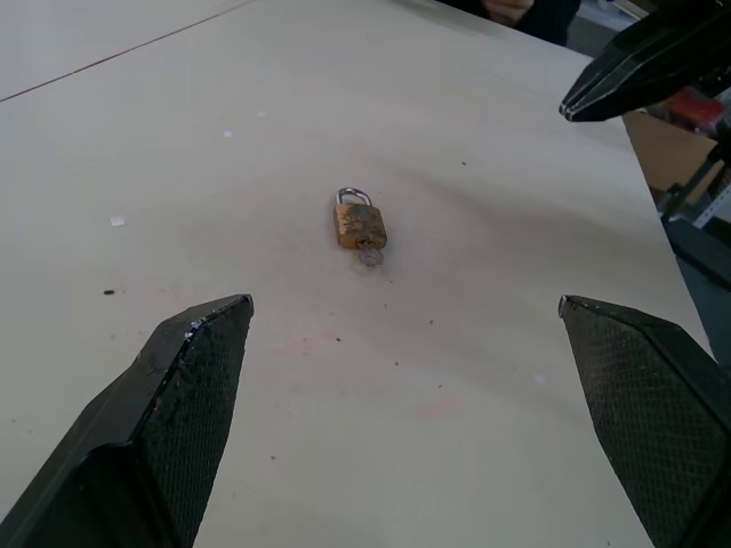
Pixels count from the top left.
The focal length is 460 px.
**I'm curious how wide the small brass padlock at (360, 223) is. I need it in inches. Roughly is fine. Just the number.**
1

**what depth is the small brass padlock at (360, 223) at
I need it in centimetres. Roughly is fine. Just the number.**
22

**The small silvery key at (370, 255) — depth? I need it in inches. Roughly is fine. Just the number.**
9

